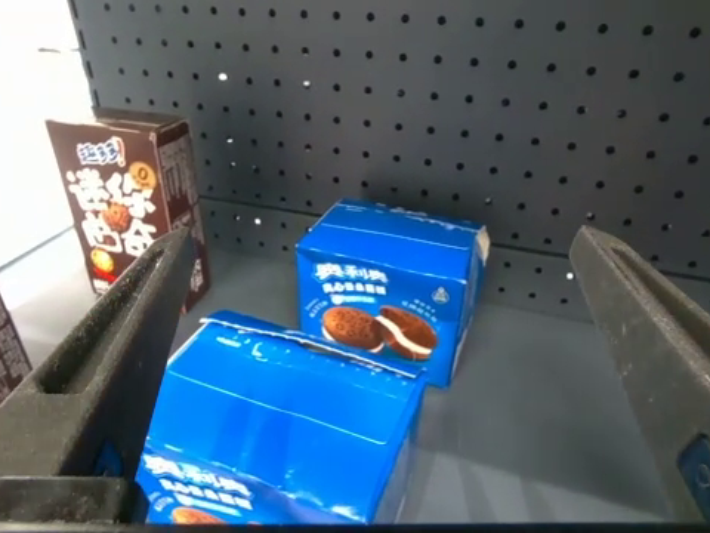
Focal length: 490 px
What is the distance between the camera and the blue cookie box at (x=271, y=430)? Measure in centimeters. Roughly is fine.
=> It's 18 cm away.
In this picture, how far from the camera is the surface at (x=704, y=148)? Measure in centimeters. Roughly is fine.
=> Approximately 31 cm.
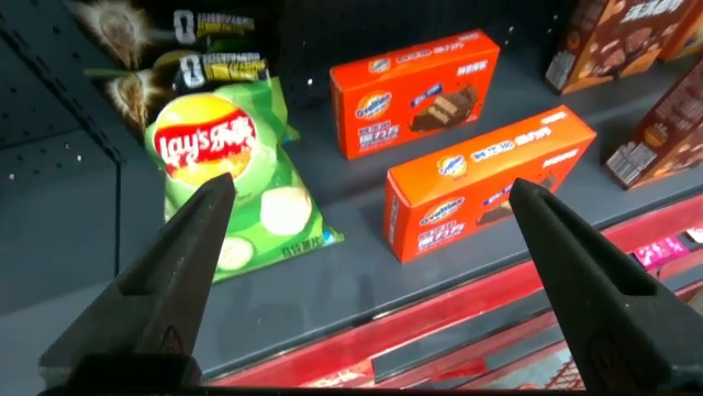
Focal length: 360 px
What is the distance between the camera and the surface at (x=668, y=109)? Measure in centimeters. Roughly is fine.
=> It's 32 cm away.
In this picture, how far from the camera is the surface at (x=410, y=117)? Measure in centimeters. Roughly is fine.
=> Approximately 41 cm.
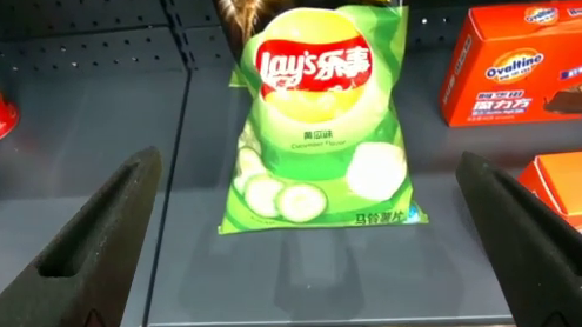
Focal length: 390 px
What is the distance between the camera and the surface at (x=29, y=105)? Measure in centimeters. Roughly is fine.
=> It's 44 cm away.
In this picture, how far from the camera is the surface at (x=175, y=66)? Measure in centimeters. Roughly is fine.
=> Approximately 44 cm.
